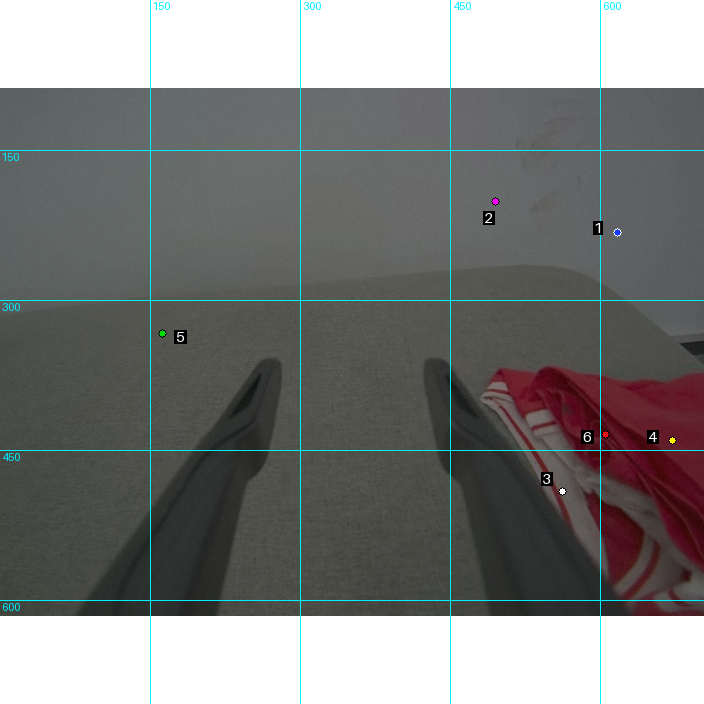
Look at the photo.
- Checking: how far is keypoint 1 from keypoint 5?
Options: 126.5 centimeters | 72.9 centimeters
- 72.9 centimeters
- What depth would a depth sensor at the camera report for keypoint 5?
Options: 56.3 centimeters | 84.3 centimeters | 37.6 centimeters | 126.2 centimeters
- 37.6 centimeters
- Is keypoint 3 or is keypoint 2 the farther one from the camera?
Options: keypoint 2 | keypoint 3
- keypoint 2
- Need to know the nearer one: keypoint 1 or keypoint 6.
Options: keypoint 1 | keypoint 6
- keypoint 6
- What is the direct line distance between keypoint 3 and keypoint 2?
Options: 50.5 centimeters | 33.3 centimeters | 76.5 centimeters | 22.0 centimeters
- 50.5 centimeters
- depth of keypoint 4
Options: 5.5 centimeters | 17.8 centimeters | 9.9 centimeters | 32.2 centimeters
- 17.8 centimeters
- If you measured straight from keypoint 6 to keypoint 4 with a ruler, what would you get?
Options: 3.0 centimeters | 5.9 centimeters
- 3.0 centimeters
